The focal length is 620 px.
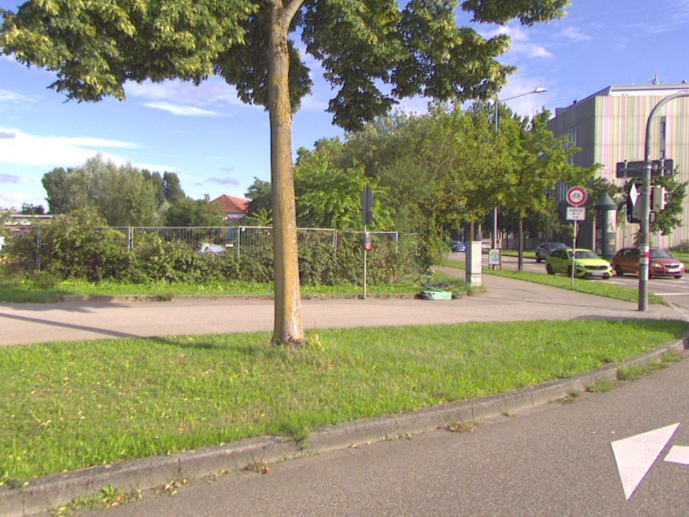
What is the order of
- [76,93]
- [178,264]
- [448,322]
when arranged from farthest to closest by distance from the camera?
[178,264] > [448,322] > [76,93]

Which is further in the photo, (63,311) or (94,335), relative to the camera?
(63,311)

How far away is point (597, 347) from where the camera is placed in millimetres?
9073

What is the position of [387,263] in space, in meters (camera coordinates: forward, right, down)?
(23.27, 1.52, 0.16)

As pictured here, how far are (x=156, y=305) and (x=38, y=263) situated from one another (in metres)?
9.60

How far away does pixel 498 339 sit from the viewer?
33.3 ft

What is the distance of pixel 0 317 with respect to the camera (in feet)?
31.6

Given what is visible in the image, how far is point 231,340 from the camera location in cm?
870

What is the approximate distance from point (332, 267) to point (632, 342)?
11919mm

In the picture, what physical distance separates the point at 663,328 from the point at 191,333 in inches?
317

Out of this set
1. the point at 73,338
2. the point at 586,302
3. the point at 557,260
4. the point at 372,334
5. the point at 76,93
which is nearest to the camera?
the point at 76,93

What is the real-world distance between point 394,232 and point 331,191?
127 inches

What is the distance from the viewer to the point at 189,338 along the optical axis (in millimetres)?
8845

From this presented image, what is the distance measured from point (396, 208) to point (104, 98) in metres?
17.8

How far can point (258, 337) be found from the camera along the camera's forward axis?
914 centimetres

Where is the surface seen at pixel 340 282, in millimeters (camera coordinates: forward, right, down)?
(20264, -158, 741)

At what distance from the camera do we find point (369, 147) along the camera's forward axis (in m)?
29.7

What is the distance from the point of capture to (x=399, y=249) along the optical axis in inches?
916

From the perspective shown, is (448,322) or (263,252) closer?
(448,322)

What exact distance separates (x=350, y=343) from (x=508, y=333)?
10.9 feet

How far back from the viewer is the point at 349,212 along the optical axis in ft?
77.1

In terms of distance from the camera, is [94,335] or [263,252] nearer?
[94,335]

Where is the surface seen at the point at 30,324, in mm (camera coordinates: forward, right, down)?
(9145, -4941, 1017)
